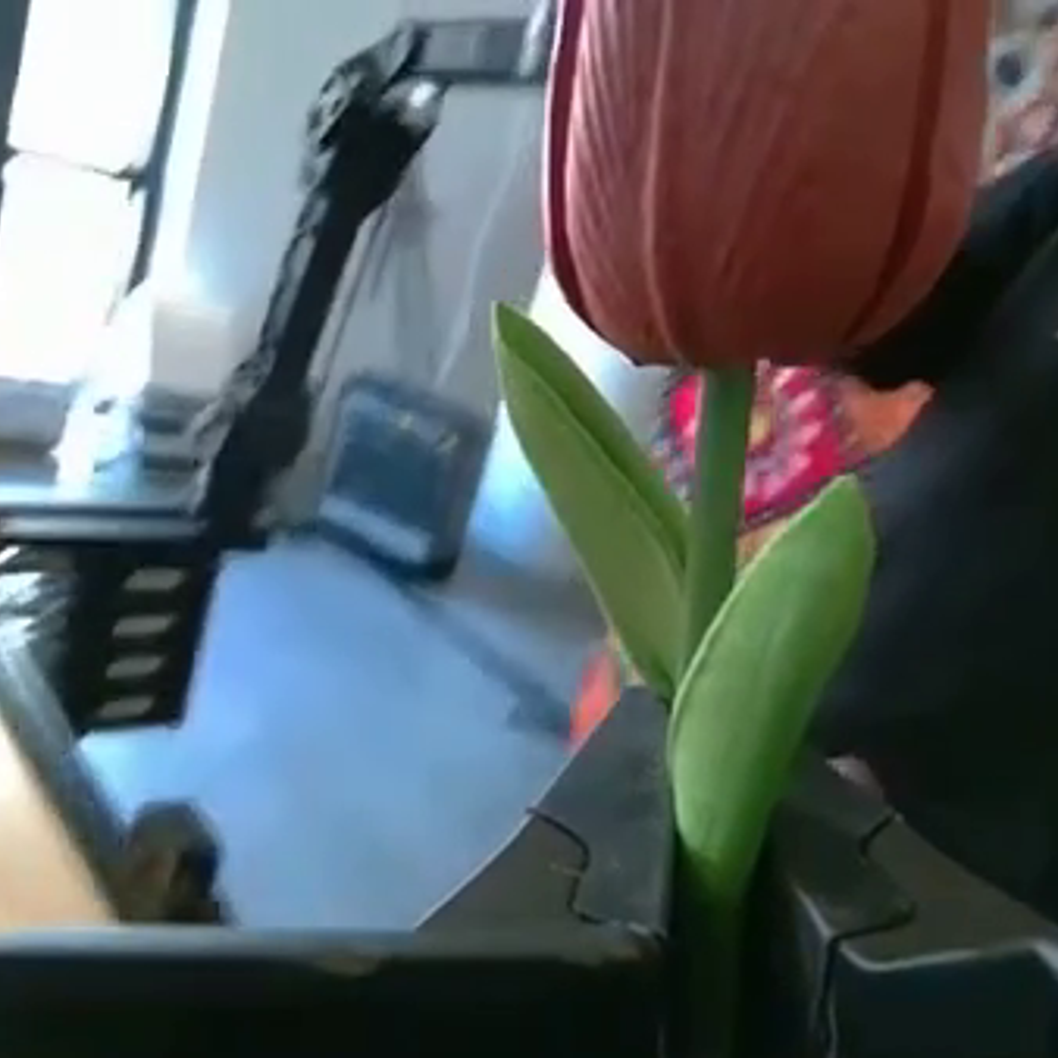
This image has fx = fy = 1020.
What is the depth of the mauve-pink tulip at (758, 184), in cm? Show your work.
Actual span ≈ 4.0 cm
Endpoints: (546, 184), (975, 184)
Span in the image = 975 - 546 = 429 px
Distance = focal length × actual span / span in the image = 1020 × 4.0 / 429 = 9.5 cm
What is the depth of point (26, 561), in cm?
80.3
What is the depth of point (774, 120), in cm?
8.7
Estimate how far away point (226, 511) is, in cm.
91.6
